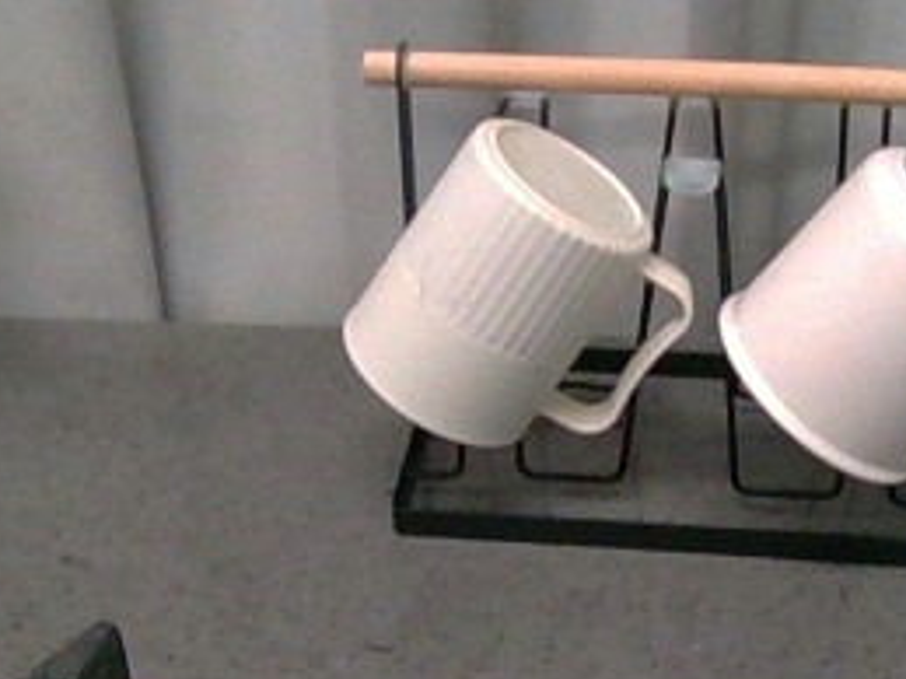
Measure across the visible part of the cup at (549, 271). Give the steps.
True size ≈ 11.2 cm
Opposite edges: (437, 431), (615, 179)
Apparent size = √((615 − 437)² + (431 − 179)²) = 309 px
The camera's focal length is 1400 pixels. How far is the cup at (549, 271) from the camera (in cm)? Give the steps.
Depth = focal length × true size ÷ apparent size = 1400 × 11.2 ÷ 309 = 50.7 cm
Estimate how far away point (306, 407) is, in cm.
63.7
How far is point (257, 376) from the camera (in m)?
0.660
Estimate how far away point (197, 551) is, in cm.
55.0
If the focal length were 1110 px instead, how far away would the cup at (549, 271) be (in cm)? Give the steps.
Depth = focal length × true size ÷ apparent size = 1110 × 11.2 ÷ 309 = 40.2 cm
